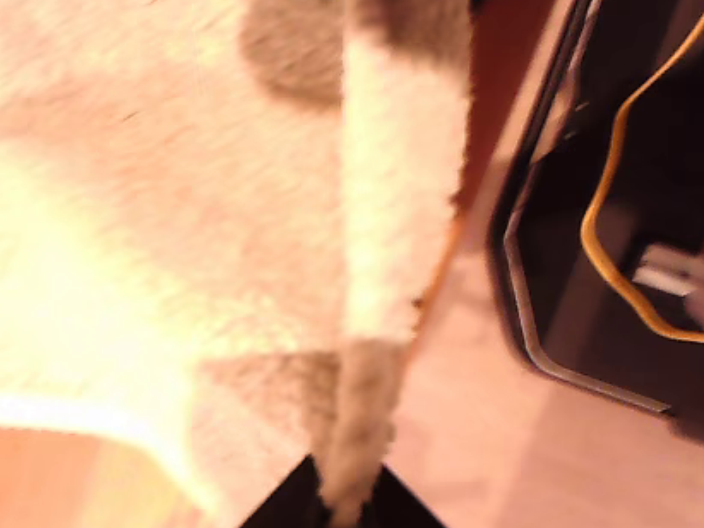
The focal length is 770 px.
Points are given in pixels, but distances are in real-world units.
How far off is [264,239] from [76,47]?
8.3 centimetres

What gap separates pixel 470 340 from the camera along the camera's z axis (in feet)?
0.79

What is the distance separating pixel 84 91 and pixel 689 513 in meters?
0.22

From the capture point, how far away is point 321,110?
218mm

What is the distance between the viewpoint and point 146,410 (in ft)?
0.73

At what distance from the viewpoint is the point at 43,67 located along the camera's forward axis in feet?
0.77

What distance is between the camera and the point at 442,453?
247 mm

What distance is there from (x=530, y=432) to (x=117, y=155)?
15.2 centimetres

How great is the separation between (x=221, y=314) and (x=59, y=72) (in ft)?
0.30

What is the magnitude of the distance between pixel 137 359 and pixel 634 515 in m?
0.16

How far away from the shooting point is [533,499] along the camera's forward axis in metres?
0.25

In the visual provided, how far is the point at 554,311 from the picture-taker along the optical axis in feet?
0.78

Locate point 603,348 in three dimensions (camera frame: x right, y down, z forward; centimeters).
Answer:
(7.6, 2.6, 23.7)

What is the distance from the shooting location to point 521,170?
9.17 inches

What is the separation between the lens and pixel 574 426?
0.793 feet

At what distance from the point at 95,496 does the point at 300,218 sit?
0.13 m

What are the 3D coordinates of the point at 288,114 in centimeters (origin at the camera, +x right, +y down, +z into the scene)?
(-1.8, -4.2, 22.1)

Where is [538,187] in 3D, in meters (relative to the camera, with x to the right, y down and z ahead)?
(0.055, -0.022, 0.233)
